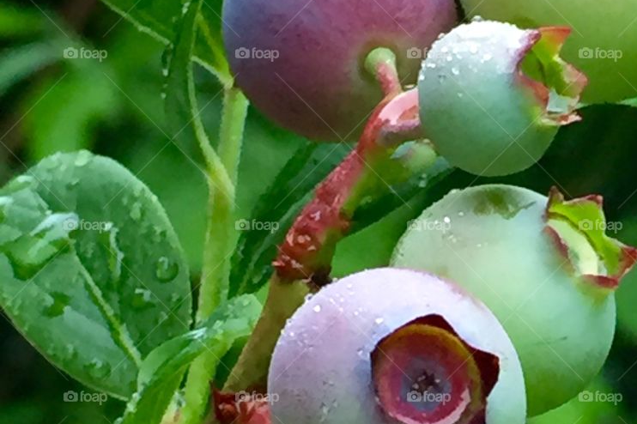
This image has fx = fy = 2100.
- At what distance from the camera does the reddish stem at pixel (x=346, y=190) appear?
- approximately 10.6 centimeters
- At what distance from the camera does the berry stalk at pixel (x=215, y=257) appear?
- approximately 12.5 centimeters
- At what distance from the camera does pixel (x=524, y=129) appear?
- approximately 10.1 centimeters
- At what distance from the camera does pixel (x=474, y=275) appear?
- approximately 10.3 centimeters
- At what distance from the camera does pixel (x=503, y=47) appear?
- approximately 10.0 centimeters
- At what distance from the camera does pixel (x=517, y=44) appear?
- approximately 10.0 centimeters
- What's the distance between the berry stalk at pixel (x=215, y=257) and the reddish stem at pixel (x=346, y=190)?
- approximately 2.1 centimeters
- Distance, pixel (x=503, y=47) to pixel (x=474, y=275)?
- approximately 1.1 centimeters
